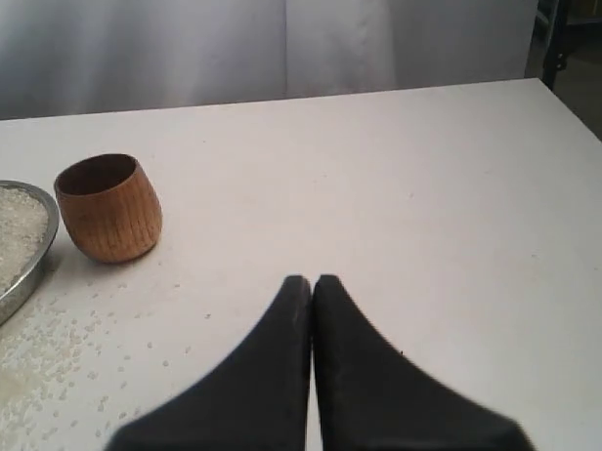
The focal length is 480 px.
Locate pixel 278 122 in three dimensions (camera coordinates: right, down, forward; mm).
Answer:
(-29, -132, 611)

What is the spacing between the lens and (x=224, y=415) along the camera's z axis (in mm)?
64

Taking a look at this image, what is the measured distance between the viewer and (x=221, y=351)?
1.109ft

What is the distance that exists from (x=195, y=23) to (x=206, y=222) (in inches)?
19.41

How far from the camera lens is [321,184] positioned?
493 millimetres

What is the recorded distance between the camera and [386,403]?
68 millimetres

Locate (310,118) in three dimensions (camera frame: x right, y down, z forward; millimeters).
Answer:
(12, -137, 611)

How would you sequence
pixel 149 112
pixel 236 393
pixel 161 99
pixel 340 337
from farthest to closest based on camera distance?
pixel 161 99 → pixel 149 112 → pixel 340 337 → pixel 236 393

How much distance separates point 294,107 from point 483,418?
607mm

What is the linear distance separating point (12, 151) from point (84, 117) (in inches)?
4.15

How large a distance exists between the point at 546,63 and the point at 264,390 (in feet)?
3.129

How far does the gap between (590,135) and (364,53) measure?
14.33 inches

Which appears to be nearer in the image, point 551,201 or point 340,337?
point 340,337

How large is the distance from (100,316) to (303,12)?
566 mm

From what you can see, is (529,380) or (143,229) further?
(143,229)

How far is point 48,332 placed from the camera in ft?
1.192

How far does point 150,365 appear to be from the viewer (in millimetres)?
334

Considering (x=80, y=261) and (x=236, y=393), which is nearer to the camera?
(x=236, y=393)

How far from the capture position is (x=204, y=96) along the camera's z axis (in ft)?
2.894

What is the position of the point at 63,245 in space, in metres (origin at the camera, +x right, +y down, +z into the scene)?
(-0.216, 0.018, 0.444)

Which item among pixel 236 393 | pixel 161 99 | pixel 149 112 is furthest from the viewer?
pixel 161 99

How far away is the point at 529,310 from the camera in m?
0.347

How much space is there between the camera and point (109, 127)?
0.632 m
